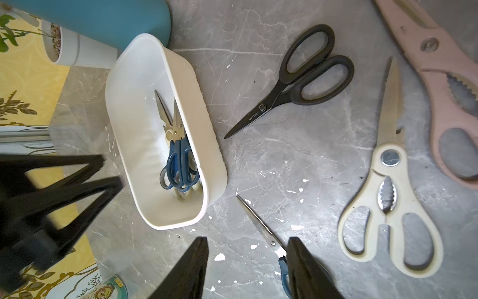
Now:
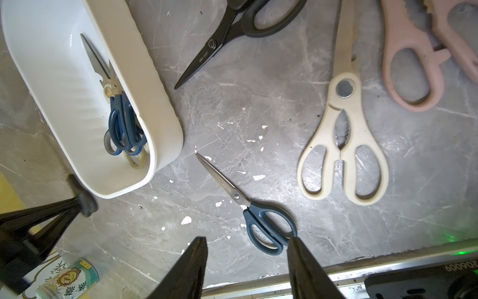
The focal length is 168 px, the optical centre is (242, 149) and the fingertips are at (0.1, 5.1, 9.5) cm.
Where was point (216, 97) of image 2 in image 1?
[261, 149]
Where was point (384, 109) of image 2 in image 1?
[433, 180]
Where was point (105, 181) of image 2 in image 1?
[156, 212]
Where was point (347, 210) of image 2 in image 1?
[394, 278]
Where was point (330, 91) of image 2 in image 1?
[374, 158]
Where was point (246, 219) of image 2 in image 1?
[282, 268]
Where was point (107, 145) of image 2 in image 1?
[161, 179]
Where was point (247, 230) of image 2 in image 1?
[281, 279]
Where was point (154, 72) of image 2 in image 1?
[209, 123]
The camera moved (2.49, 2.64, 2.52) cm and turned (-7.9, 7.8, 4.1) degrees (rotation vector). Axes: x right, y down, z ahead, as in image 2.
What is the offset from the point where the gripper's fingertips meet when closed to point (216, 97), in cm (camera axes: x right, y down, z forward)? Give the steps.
Match in image 1: (261, 149)
Lens distortion: small, but non-square pixels can throw off triangulation
Depth by eye ~ 20.6 cm
Right of the camera ~ -3.1 cm
Down from the camera ~ -6.0 cm
Offset = (right, down, depth) - fingertips = (-3.1, -6.0, 20.6) - (0.1, 5.1, 9.5) = (-3.2, -11.1, 11.1) cm
Between the fingers? no
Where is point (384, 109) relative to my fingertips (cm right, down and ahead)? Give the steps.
Match in image 1: (433, 180)
Lens distortion: small, but non-square pixels can throw off triangulation
Depth by eye ~ 15.4 cm
Right of the camera ~ 13.0 cm
Down from the camera ~ -3.5 cm
Offset = (right, down, depth) - fingertips = (13.0, -3.5, 15.4) - (0.1, 5.1, 9.5) = (12.9, -8.6, 5.9) cm
Between the fingers? no
